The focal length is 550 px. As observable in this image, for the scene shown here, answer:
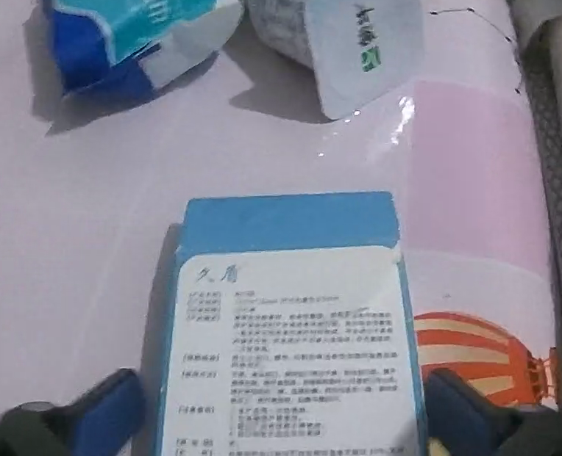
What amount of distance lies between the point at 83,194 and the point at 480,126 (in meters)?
0.177

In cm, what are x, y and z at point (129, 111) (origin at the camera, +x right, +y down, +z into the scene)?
(-6.7, -5.2, 23.6)

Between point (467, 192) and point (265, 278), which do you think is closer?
point (265, 278)

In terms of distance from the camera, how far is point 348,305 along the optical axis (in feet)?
0.450

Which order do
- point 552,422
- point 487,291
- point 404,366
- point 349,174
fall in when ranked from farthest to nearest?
point 349,174
point 487,291
point 404,366
point 552,422

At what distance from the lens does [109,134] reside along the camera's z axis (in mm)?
228

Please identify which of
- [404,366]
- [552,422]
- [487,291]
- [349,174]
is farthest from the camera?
[349,174]

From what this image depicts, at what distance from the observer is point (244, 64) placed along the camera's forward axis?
258mm

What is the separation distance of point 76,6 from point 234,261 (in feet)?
0.483

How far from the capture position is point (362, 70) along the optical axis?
0.759 ft

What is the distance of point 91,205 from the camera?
8.01 inches

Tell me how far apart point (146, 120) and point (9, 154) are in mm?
64

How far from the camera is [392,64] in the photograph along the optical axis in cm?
24.1

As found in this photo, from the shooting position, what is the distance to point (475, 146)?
233mm

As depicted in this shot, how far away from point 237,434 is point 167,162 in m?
0.130

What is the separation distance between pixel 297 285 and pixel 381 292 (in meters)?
0.022

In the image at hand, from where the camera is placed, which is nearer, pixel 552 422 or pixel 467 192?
pixel 552 422

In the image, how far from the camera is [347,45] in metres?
0.220

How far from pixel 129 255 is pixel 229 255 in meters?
0.057

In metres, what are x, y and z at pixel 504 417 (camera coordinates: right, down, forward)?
(0.042, 0.035, 0.093)

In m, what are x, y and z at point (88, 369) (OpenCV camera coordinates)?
(-0.062, 0.045, 0.166)

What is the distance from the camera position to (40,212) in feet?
0.658

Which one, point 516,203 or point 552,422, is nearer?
point 552,422
